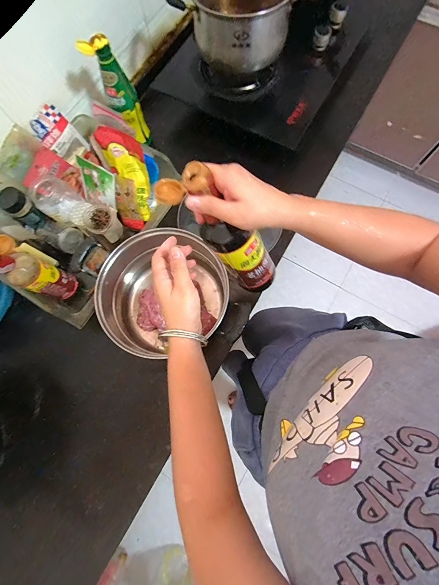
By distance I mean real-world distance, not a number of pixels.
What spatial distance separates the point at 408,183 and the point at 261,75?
1354 millimetres

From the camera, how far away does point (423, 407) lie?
21.6cm

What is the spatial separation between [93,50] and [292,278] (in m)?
1.16

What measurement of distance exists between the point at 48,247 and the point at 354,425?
657mm

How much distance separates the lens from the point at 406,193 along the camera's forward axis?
1.63 meters

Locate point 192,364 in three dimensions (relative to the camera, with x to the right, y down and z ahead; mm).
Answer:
(-32, 87, 329)

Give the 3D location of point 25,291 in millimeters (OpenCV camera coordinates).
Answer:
(-380, -2, 537)

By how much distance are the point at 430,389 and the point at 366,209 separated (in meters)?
0.21

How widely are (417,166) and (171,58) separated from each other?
1.46m

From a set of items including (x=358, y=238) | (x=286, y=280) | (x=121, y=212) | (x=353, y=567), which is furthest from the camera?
(x=286, y=280)

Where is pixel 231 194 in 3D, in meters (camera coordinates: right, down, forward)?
(0.013, -0.106, 0.297)

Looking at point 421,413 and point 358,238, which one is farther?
point 358,238

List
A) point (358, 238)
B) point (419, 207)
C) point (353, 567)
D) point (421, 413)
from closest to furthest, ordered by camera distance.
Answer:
point (353, 567)
point (421, 413)
point (358, 238)
point (419, 207)

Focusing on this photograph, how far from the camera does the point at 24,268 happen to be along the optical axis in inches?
19.61

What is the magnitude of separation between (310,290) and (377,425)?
124.6 centimetres

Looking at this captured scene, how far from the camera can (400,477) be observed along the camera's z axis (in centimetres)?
19.6

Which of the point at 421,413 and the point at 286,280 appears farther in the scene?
the point at 286,280

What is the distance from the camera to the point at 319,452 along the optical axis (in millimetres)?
250

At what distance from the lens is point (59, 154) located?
2.132 feet

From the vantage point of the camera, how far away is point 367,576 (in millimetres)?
163

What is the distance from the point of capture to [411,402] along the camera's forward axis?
0.22 metres

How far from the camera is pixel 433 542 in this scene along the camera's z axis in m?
0.16

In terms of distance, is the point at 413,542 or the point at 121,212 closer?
the point at 413,542
